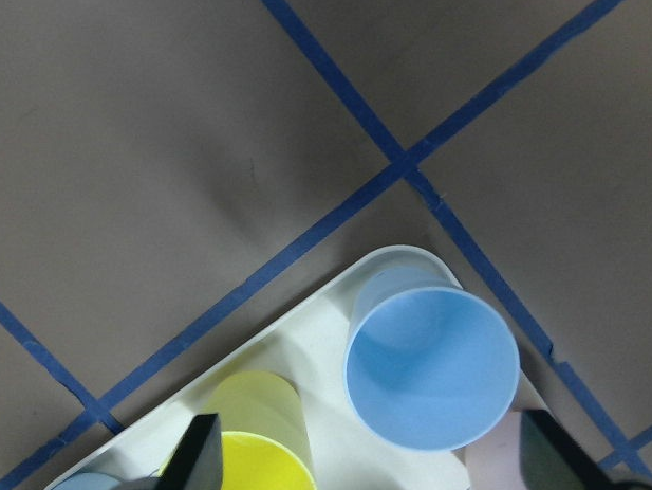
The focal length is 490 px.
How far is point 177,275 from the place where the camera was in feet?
0.95

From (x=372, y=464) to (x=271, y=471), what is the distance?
0.08 m

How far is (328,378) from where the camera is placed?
0.30 meters

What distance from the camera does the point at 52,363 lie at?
11.72 inches

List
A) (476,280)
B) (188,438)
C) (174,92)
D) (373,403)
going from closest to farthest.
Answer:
(188,438) < (373,403) < (174,92) < (476,280)

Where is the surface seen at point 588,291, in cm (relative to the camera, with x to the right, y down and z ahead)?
(15.9, 2.8, 29.6)

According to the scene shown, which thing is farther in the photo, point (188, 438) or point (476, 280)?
point (476, 280)

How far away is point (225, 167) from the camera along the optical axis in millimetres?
278

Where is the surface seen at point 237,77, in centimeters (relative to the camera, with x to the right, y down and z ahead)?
(-4.9, -9.1, 26.9)

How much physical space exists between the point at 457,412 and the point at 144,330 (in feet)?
0.60

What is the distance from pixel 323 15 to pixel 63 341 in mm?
241

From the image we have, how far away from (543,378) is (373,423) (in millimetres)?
143

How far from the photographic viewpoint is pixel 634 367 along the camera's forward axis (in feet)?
1.00

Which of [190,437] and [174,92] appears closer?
[190,437]

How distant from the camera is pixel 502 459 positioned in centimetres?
26.4

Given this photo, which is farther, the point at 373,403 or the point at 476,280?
the point at 476,280

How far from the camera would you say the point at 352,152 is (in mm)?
277

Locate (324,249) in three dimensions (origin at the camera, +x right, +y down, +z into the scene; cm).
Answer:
(-0.1, 0.2, 28.8)

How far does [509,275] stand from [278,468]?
17.3cm

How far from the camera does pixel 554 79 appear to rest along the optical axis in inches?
10.71

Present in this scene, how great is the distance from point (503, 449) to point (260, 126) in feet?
0.74

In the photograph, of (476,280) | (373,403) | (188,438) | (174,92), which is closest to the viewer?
(188,438)

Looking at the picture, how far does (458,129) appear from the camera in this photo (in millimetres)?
276
